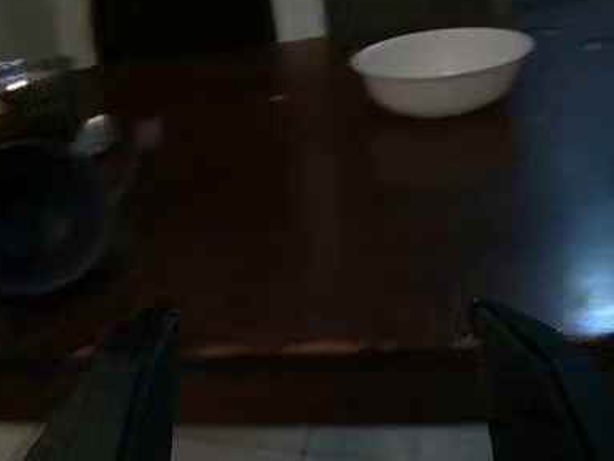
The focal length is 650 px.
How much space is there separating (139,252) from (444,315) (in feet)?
0.625

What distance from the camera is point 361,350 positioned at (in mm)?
293

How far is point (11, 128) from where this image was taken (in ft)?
2.003

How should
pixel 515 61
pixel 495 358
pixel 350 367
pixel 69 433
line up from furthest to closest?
pixel 515 61 → pixel 350 367 → pixel 495 358 → pixel 69 433

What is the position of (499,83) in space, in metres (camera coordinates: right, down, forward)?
(0.154, -0.117, 0.525)

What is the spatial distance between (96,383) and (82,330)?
0.265 m

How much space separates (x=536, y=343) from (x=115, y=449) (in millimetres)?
58

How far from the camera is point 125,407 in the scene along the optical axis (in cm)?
7.7

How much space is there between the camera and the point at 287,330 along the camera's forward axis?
30.8 cm

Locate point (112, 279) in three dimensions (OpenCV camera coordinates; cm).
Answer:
(-11.3, 2.9, 36.8)

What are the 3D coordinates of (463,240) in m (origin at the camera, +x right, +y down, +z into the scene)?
(0.088, 0.005, 0.367)

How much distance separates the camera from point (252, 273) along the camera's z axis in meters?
0.358

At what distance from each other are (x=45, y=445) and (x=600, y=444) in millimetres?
64

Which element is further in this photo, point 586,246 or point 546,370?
point 586,246

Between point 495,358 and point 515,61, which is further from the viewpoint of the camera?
point 515,61

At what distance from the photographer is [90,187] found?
0.377 meters

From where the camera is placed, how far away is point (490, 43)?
60.3 centimetres

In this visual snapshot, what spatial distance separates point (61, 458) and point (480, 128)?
476 mm

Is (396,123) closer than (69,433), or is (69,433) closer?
(69,433)

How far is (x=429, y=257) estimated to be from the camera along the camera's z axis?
0.355 m

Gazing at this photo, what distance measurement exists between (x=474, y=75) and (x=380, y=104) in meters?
0.090

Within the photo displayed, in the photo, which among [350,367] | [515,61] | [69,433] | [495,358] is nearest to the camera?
[69,433]

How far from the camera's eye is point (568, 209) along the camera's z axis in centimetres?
37.8
